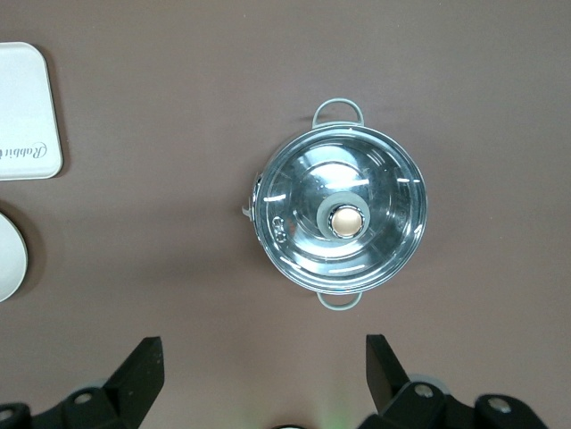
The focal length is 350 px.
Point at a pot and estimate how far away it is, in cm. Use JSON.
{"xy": [335, 210], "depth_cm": 44.0}
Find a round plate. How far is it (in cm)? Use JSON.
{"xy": [12, 246], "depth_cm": 62.7}
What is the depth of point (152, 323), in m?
0.66
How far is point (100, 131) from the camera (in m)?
0.59
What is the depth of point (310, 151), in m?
0.56
